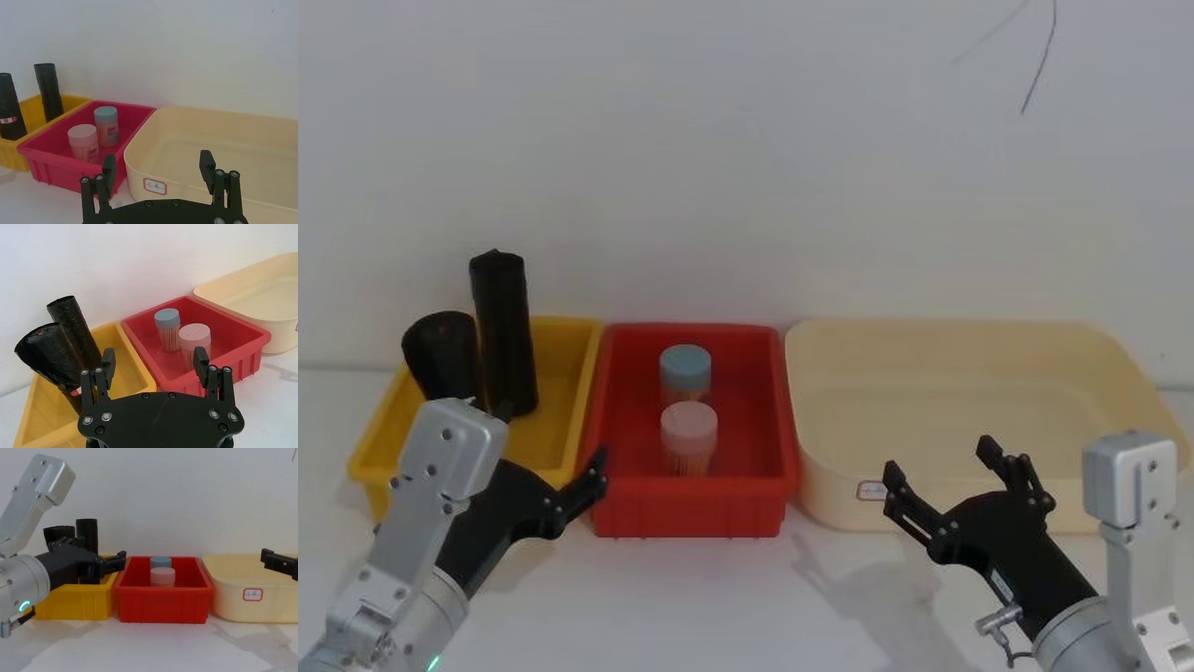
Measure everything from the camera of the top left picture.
the spot at (x=219, y=143) camera distance: 456 millimetres
the white sticker at (x=155, y=185) depth estimate: 252 millimetres
farther item, the spot at (x=24, y=94) vs the spot at (x=231, y=129): The spot at (x=24, y=94)
